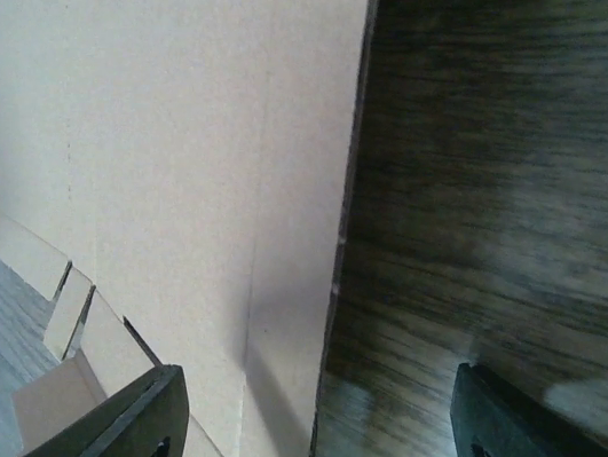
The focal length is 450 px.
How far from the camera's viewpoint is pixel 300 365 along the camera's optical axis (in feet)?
0.373

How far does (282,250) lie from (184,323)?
57mm

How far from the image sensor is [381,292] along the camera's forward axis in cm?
11.0

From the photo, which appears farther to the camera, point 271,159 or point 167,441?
point 271,159

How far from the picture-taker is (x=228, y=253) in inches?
5.17

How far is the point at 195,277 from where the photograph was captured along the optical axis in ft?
0.474

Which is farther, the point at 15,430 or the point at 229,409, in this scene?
the point at 15,430

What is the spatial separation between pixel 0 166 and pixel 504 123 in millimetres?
312

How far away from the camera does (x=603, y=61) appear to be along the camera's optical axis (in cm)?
7.7

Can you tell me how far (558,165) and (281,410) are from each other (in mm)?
88

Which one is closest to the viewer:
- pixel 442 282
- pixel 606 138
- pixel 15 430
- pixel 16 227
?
pixel 606 138

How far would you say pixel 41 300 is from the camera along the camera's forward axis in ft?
0.862

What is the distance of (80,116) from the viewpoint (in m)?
0.200

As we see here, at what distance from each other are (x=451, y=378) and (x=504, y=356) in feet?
0.045

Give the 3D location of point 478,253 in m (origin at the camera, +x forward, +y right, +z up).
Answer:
(0.094, 0.037, -0.005)

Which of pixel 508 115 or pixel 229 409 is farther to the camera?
pixel 229 409

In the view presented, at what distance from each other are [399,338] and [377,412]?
22 millimetres

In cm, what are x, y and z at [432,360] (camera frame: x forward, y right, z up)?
(10.3, 3.0, -3.1)

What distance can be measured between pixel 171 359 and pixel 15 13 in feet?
0.719

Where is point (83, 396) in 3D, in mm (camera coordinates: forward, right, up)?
(192, -95, -72)

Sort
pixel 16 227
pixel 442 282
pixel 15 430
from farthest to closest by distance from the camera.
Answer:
pixel 15 430 → pixel 16 227 → pixel 442 282

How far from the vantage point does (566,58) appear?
0.080 m

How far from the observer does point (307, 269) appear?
4.31 inches
